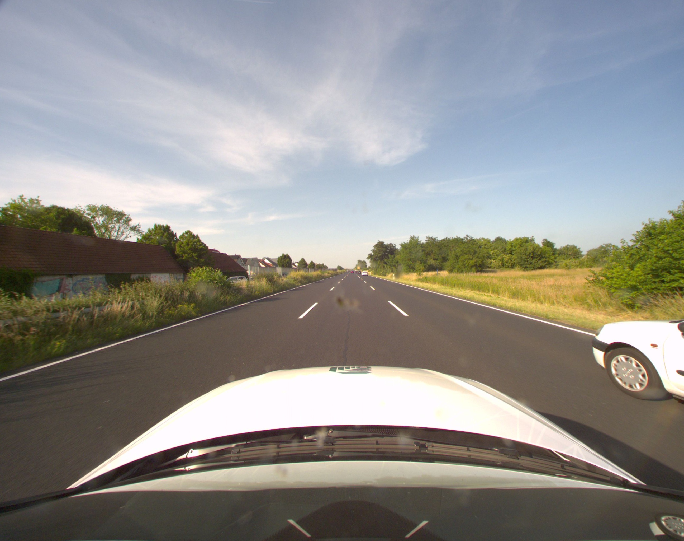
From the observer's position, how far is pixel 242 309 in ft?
35.1

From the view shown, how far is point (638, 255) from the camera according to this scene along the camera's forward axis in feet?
36.8

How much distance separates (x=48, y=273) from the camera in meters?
21.2

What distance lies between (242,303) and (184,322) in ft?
15.1

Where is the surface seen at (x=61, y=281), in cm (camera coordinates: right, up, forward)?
(-2483, -110, 2229)

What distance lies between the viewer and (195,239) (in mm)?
39245

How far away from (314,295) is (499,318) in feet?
36.1

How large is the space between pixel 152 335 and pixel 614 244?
18.7m

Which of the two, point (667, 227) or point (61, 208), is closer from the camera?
point (667, 227)

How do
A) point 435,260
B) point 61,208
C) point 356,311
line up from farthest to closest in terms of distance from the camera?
point 435,260
point 61,208
point 356,311

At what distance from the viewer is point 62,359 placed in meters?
4.61

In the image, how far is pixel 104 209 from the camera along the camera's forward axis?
7814 cm

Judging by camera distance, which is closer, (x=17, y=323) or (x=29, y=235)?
(x=17, y=323)

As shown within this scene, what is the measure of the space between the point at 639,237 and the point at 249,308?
17.7m

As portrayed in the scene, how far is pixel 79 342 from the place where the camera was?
5.54 m

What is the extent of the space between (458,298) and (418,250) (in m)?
56.3

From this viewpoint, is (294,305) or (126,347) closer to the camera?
(126,347)

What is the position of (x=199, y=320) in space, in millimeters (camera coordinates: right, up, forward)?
(-4757, -1655, 8275)

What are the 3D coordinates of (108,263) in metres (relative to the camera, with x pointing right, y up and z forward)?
(-25.39, 0.60, 27.23)

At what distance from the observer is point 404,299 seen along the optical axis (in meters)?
13.3

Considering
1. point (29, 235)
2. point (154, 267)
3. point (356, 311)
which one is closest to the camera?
point (356, 311)

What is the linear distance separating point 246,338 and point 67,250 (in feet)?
100.0

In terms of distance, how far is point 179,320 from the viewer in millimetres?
8407
